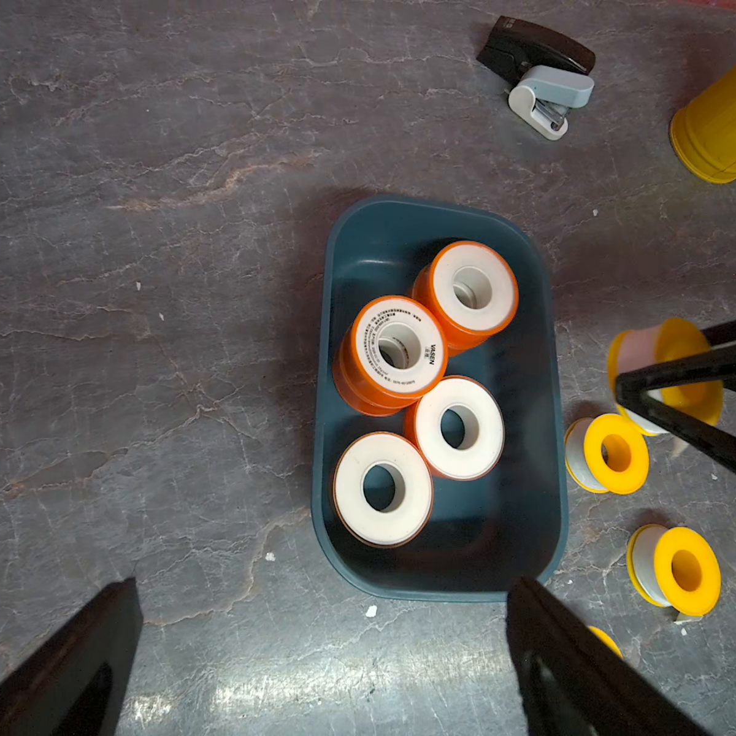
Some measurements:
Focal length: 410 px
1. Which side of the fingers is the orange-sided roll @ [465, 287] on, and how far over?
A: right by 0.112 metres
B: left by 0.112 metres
A
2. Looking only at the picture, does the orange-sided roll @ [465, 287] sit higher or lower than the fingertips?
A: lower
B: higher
B
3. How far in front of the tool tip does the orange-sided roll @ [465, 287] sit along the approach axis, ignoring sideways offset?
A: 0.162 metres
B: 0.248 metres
B
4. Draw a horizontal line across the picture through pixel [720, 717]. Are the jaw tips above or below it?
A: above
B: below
A
